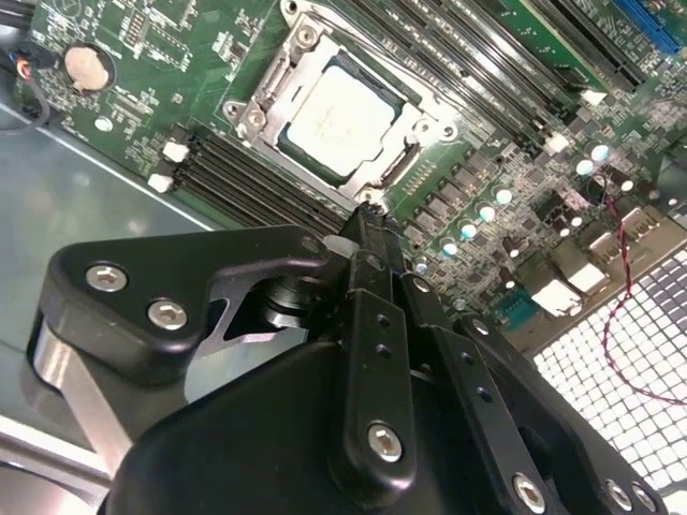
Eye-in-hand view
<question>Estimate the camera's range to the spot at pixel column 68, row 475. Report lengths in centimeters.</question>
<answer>12.5 centimeters.</answer>
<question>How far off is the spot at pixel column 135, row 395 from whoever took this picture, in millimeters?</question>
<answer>66 millimeters.</answer>
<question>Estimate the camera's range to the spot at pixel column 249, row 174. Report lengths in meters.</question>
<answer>0.230 meters.</answer>
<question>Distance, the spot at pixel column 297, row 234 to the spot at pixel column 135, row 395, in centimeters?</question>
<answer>5.7 centimeters.</answer>
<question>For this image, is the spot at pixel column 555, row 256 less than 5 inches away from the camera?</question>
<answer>No.</answer>
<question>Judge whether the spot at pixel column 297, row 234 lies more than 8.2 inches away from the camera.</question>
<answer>No.</answer>
